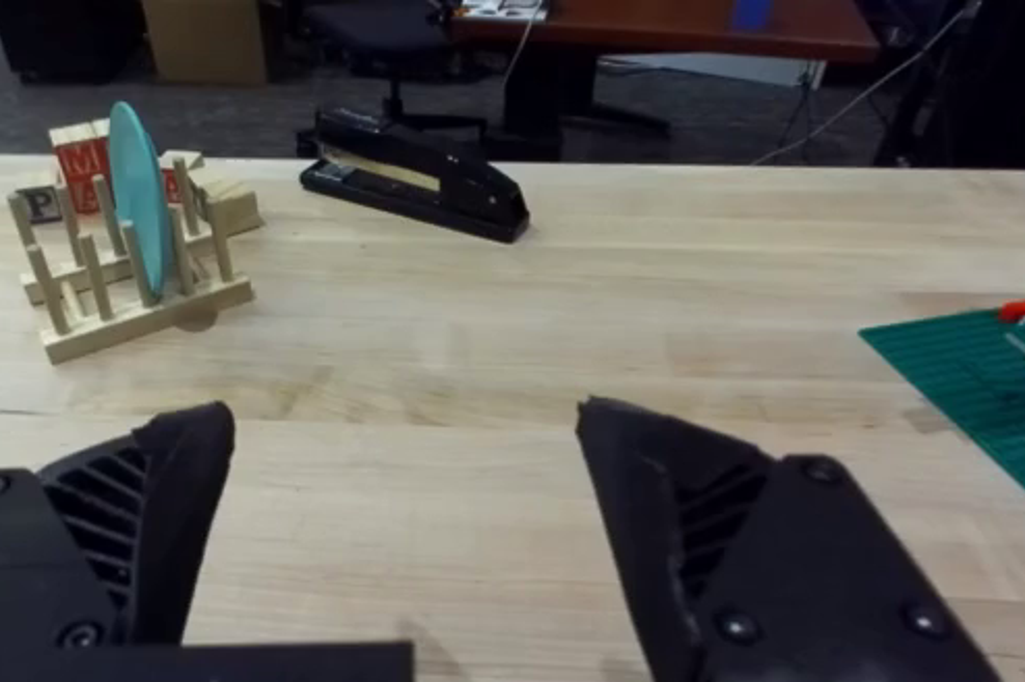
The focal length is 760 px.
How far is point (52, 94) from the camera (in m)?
3.01
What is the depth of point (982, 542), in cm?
33.9
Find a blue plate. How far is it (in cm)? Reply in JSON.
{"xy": [135, 173], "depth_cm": 43.7}
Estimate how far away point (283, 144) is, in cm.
264.3
